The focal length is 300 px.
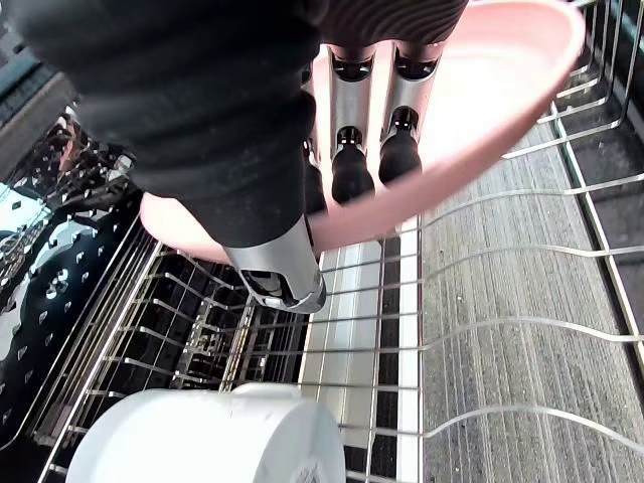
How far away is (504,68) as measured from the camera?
0.508 feet

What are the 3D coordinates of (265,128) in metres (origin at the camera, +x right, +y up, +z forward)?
(-0.008, 0.021, 0.051)

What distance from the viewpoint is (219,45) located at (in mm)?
41

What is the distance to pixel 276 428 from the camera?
0.13 m

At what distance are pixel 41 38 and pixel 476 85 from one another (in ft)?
0.60

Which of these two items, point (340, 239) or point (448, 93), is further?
point (448, 93)

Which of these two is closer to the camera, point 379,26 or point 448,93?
point 379,26

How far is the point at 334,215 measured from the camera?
3.88 inches

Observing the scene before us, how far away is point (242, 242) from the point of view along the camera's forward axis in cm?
7.3

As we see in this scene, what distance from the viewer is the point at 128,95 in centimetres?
4.4

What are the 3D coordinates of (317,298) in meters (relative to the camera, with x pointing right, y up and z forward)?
(0.001, -0.016, 0.104)

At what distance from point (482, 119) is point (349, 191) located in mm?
86

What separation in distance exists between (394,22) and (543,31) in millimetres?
112

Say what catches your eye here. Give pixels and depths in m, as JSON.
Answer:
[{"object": "bowl", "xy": [482, 91], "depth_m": 0.156}]

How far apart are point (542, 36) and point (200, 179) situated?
6.94 inches

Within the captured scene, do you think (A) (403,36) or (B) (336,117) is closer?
(A) (403,36)

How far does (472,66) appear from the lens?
16.5 cm

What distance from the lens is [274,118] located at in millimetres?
51
